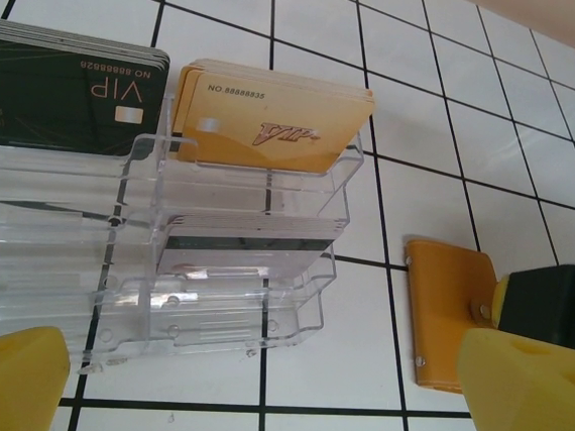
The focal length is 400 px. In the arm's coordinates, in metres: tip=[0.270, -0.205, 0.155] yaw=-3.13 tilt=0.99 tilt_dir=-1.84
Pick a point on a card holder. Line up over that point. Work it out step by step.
Card holder: pixel (446, 306)
Spot straight below the gripper: (156, 379)
Offset right in the image ≈ 0.200 m
Offset up in the image ≈ 0.053 m
Image right, in the arm's axes = (cos(yaw), sin(yaw)) = (cos(-3.13), sin(-3.13)) = (-1.000, -0.012)
Image up, in the arm's axes = (-sin(yaw), cos(yaw)) = (0.012, -1.000)
Move = offset right · image right + offset up · image up = 0.200 · (-1.000, -0.012) + 0.053 · (0.012, -1.000) = (-0.199, -0.055) m
Target = tip + move = (0.270, -0.205) + (-0.199, -0.055) = (0.071, -0.260) m
Distance to move = √((-0.199)² + (-0.055)²) = 0.206 m
Lined up before moving (within 0.02 m)? 0.206 ≥ 0.02, so no
